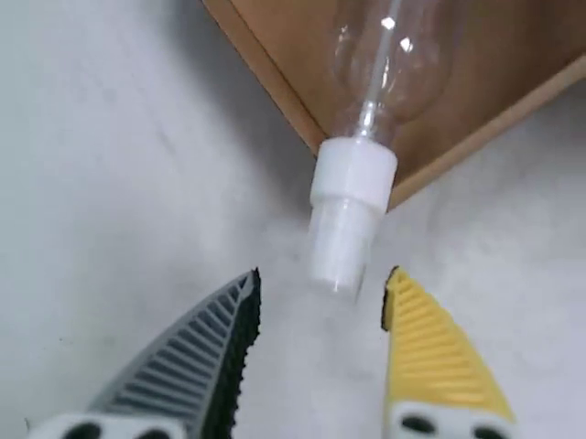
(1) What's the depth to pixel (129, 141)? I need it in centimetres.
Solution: It's 19 cm away.
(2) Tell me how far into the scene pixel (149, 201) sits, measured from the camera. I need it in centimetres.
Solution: 19 cm.
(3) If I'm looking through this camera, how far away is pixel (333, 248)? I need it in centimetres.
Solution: Close to 12 cm.
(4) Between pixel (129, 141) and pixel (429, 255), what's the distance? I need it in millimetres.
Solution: Approximately 141 mm.
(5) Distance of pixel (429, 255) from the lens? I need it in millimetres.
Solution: Close to 168 mm.
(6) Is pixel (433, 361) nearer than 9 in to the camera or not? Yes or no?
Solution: Yes.
